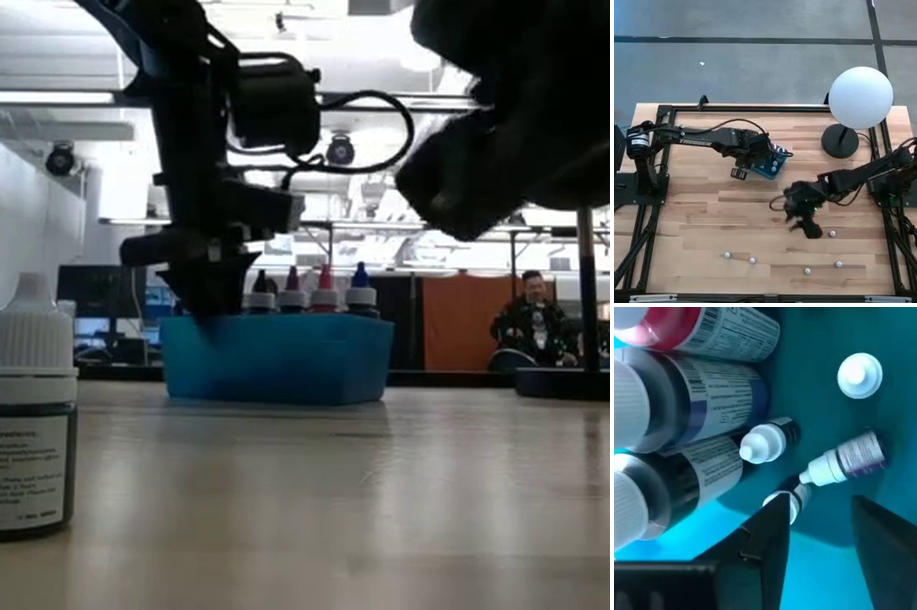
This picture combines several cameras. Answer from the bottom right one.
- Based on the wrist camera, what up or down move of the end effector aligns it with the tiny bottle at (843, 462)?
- 9 mm up
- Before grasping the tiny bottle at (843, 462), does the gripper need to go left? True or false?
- false
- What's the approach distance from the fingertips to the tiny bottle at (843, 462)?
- 30 mm
